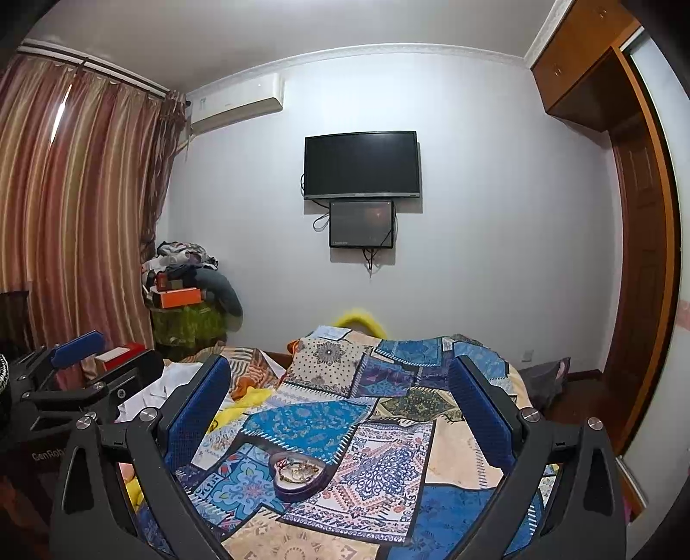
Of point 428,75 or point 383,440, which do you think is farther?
point 428,75

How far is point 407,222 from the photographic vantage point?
1587 millimetres

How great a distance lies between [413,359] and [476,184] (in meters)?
1.208

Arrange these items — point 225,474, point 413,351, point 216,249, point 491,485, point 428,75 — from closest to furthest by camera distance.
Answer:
1. point 491,485
2. point 225,474
3. point 413,351
4. point 428,75
5. point 216,249

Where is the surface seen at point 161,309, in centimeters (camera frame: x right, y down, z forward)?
(-118.8, 16.2, 152.0)

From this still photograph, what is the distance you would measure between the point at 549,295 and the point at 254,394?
6.092 ft

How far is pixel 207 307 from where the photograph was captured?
170.8 cm

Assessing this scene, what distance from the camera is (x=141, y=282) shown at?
1.599 meters

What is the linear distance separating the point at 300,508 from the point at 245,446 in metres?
0.206

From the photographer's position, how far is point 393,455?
38.1 cm

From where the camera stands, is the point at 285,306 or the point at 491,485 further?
the point at 285,306

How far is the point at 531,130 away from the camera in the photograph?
1265 millimetres

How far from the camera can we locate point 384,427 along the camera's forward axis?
0.510 metres

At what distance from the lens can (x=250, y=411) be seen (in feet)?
2.073

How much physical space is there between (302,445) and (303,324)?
139.1cm

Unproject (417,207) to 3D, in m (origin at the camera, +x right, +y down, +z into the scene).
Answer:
(0.504, -0.484, 1.558)

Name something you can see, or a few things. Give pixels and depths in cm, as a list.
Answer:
- patchwork bed cover [388,431]: 49.2 cm

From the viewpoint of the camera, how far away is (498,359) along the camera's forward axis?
0.806m
